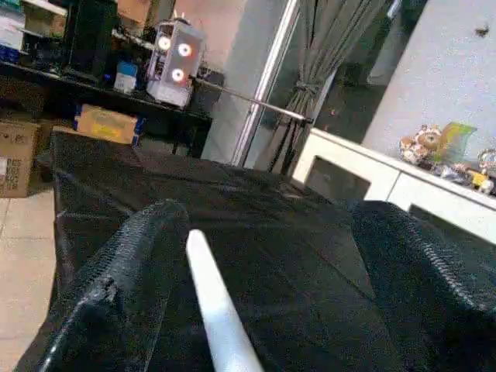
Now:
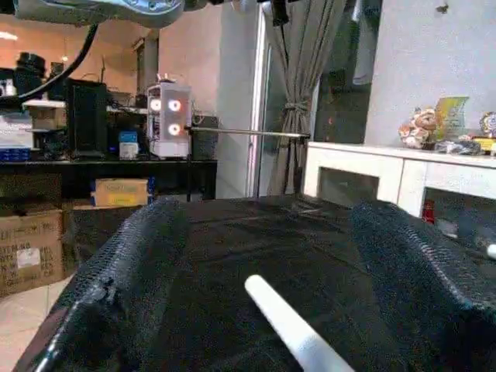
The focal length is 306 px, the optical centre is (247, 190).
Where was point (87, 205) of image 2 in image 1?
[69, 128]
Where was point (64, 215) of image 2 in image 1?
[41, 131]
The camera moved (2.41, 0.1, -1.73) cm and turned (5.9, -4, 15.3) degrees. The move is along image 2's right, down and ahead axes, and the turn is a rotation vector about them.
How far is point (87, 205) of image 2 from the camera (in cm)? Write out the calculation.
Same point in image 1: (69, 128)
Lens distortion: small
Without the rotation = (69, 128) rotated by (-5.9, 4, -15.3) degrees = (92, 206)
Parallax in x = 92 − 87 = 5 px, too small to triangulate
Depth by eye ≈ 151.2 cm
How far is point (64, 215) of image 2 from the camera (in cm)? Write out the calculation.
Same point in image 1: (41, 131)
Lens distortion: small
Without the rotation = (41, 131) rotated by (-5.9, 4, -15.3) degrees = (68, 215)
Parallax in x = 68 − 64 = 4 px, too small to triangulate
Depth by eye ≈ 145.1 cm
